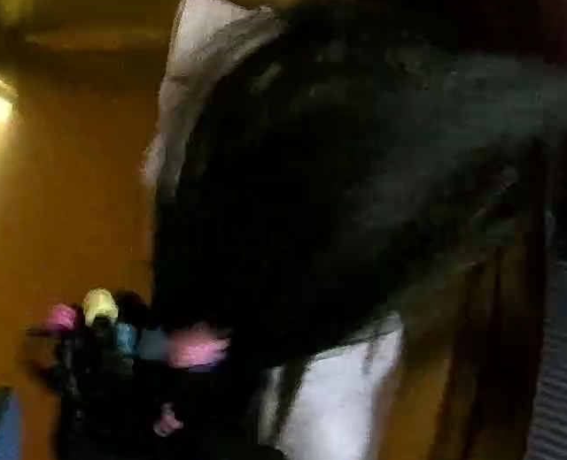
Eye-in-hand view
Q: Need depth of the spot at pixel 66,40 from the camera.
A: 24.9 cm
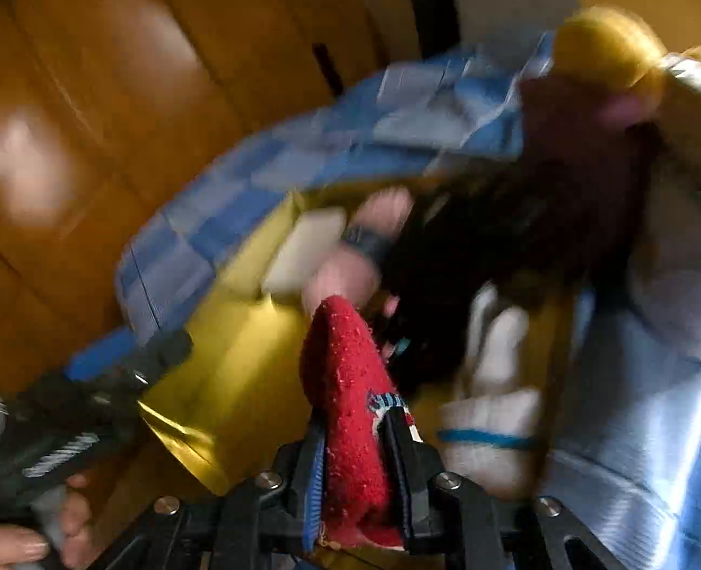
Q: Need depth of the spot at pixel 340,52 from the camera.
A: 105.6 cm
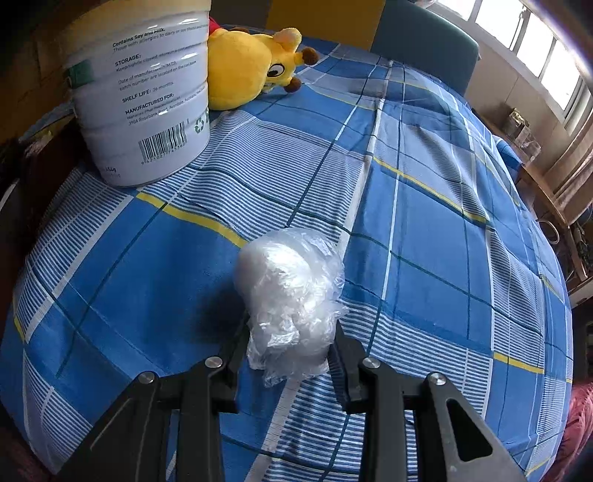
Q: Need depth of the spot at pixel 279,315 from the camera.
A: 9.8 cm
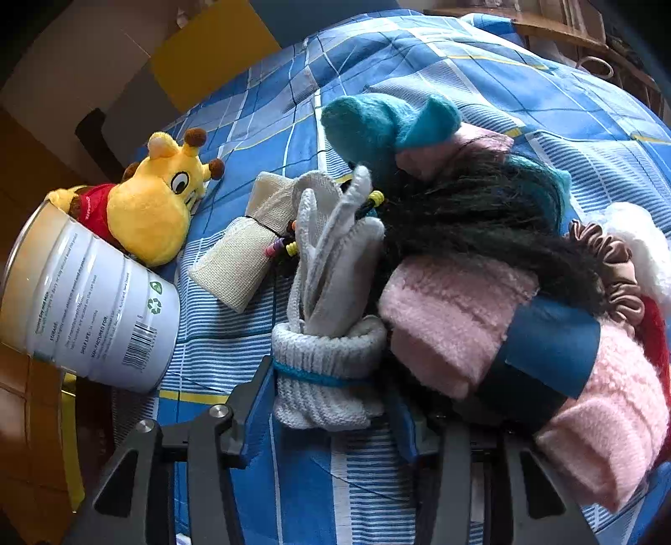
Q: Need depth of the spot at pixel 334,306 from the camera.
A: 9.2 cm
